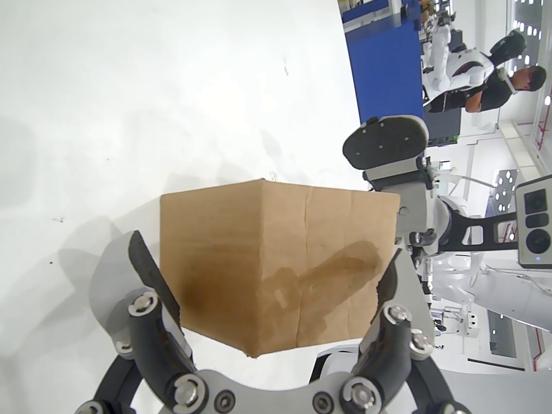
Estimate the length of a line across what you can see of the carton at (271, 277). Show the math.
True span ≈ 7.7 cm
Endpoints: (263, 354), (281, 183)
Span in the image = sqrt((281 - 263)^2 + (354 - 183)^2) = 172 px
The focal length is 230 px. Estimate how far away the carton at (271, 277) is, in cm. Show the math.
Distance from the camera = focal length * true span / span in the image = 230 * 7.7 / 172 = 10.3 cm
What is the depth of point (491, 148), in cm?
527.1
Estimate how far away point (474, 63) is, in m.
1.63
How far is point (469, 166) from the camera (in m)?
5.50
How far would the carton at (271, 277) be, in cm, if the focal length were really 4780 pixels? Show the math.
Distance from the camera = focal length * true span / span in the image = 4780 * 7.7 / 172 = 214.0 cm
